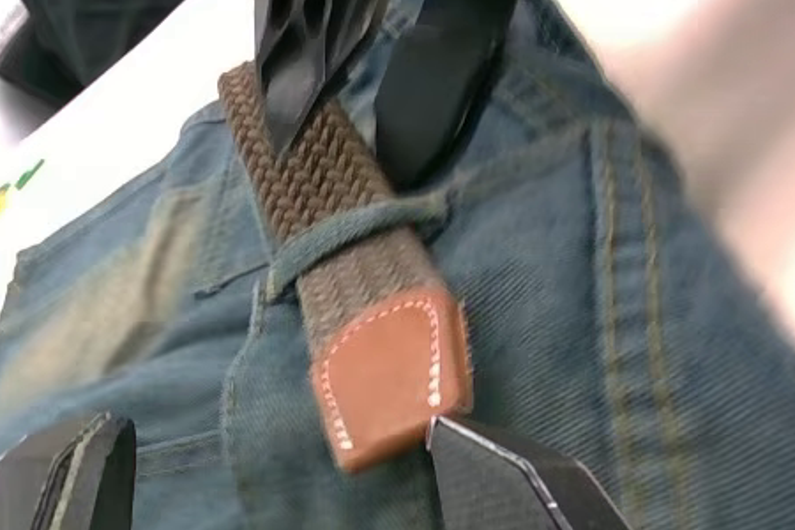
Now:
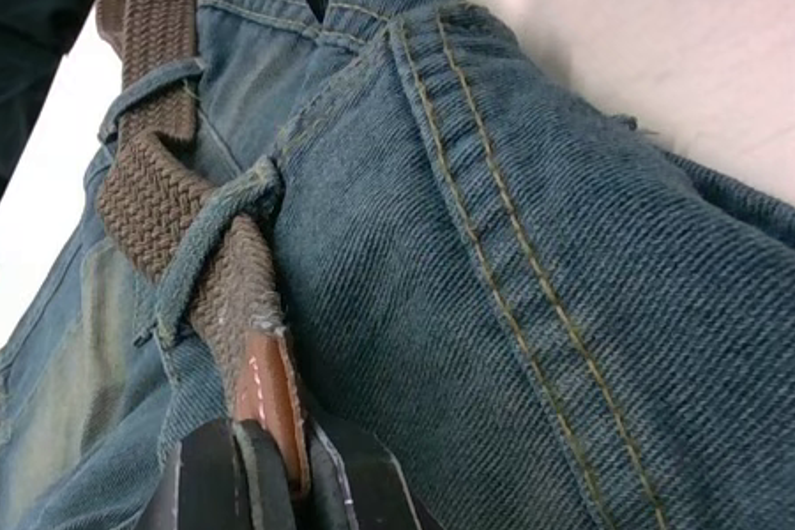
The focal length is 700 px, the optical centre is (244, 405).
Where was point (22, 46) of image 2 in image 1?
out of view
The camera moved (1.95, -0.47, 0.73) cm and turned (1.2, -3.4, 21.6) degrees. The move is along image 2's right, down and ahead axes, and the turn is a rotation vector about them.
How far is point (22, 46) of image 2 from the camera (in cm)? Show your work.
Match in image 1: out of view, so can't triangulate
Depth by eye ~ 81.1 cm
